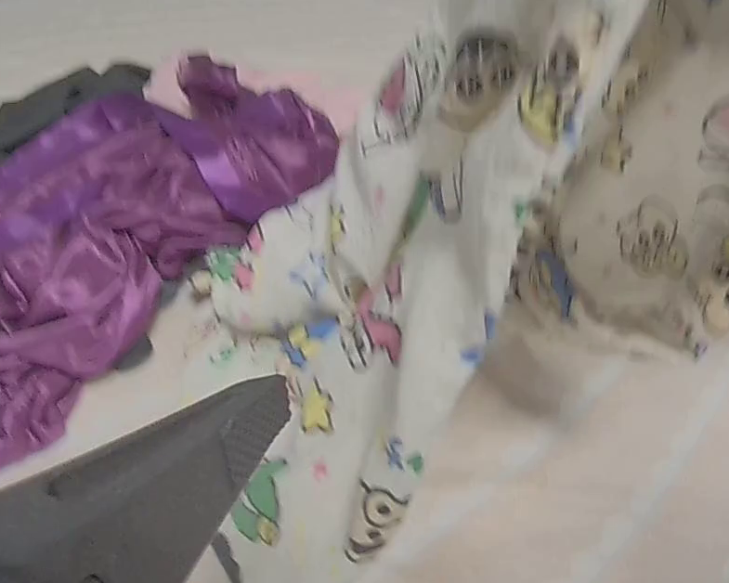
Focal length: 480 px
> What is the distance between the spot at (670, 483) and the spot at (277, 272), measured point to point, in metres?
approx. 0.271 m
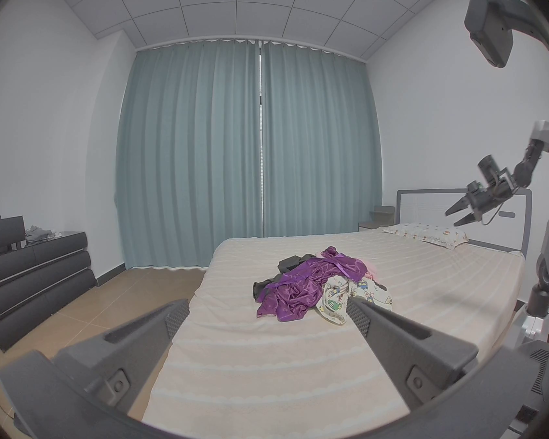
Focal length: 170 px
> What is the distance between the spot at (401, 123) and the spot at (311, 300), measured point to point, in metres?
approx. 2.251 m
